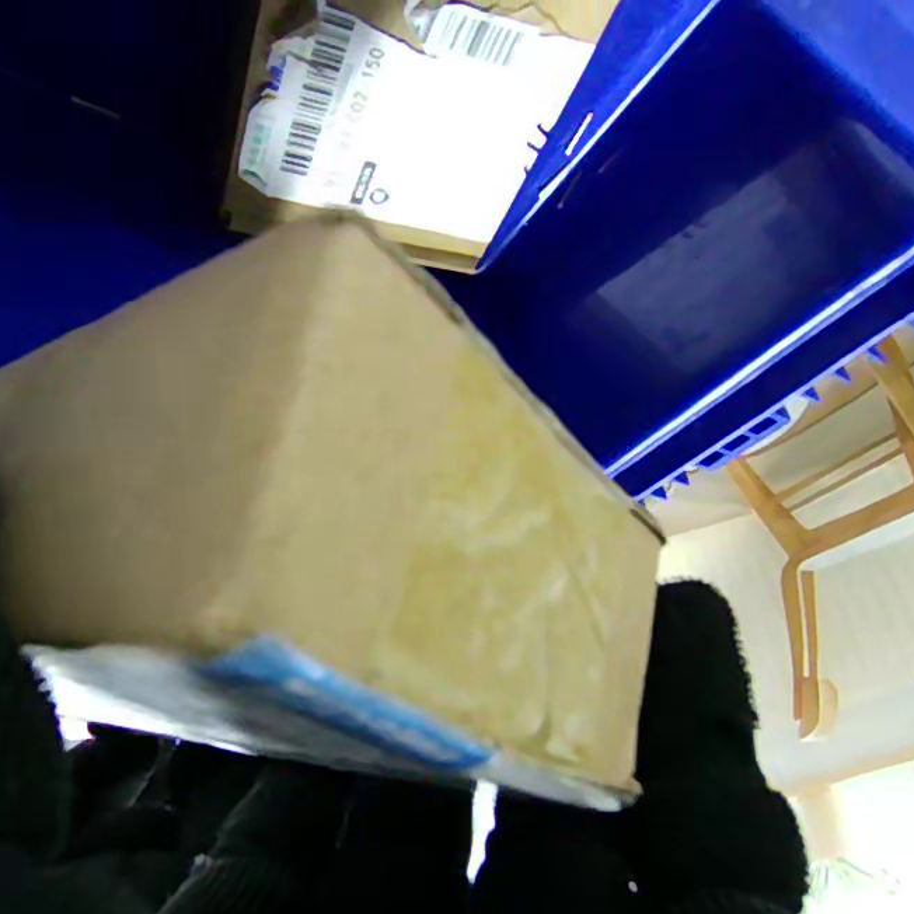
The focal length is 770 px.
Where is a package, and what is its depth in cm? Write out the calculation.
Pixel: (408, 91)
Opposite edges: (246, 83), (542, 135)
Span in the image = sqrt((542 - 246)^2 + (135 - 83)^2) = 301 px
Real span ≈ 9.9 cm
Depth = focal length * real span / span in the image = 770 * 9.9 / 301 = 25.3 cm
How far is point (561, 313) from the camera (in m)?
0.300
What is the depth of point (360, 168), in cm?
25.7
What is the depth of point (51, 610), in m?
0.072
